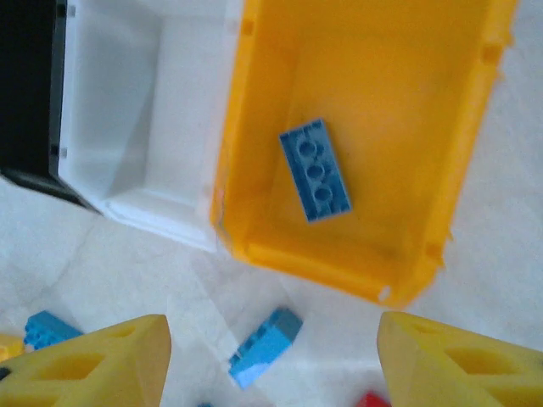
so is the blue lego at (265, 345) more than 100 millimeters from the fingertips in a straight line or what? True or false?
true
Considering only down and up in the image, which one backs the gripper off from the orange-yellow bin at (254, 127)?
down
